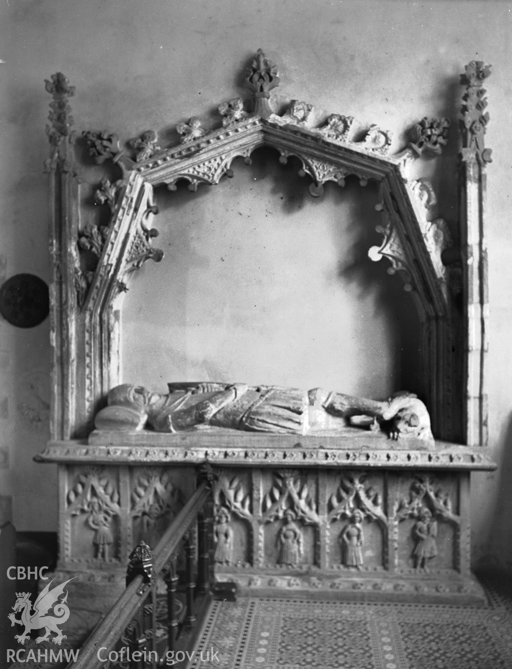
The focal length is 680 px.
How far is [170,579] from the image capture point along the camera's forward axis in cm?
291

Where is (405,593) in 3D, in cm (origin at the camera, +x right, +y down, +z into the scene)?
(88, 152, 397)

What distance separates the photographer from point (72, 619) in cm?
410

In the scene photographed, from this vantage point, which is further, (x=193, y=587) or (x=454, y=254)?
(x=454, y=254)

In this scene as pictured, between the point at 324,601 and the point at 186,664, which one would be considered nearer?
the point at 186,664

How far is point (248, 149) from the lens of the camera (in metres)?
4.40

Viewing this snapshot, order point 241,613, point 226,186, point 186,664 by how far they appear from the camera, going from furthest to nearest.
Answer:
point 226,186, point 241,613, point 186,664

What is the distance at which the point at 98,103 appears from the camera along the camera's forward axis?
4547mm

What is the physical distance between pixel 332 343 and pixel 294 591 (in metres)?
1.60

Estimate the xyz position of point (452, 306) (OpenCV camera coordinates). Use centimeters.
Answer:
(123, -18, 424)

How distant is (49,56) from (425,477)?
373 centimetres

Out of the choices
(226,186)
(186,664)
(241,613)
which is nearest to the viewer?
(186,664)

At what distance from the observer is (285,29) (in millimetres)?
4480

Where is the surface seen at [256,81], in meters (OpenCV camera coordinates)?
(0.00, -1.64, 4.37)

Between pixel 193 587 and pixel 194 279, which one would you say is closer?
pixel 193 587

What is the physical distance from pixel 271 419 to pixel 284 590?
3.34ft

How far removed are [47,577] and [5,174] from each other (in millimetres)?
2718

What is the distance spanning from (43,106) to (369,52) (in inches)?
88.4

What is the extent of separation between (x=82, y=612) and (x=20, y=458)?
1232 millimetres

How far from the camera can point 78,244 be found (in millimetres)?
4473

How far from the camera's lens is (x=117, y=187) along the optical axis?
442cm

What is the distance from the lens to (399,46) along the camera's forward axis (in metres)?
4.40

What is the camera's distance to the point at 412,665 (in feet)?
10.7
